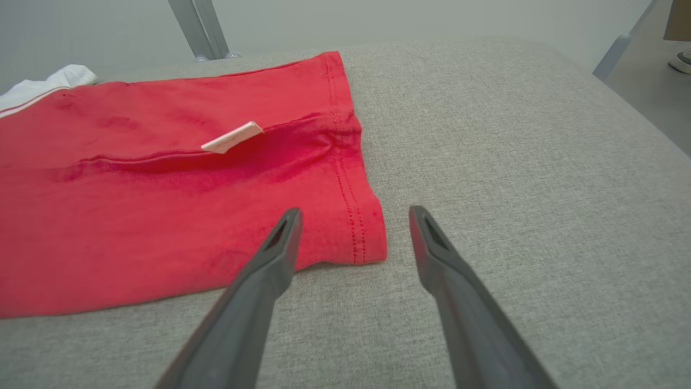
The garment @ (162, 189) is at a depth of 17.1 cm.
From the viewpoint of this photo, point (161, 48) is 53.2 cm away.
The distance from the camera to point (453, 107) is 23.0 cm.
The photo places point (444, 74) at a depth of 26.5 cm.
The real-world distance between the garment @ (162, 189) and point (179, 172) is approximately 1.5 cm.
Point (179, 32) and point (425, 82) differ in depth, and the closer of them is point (425, 82).
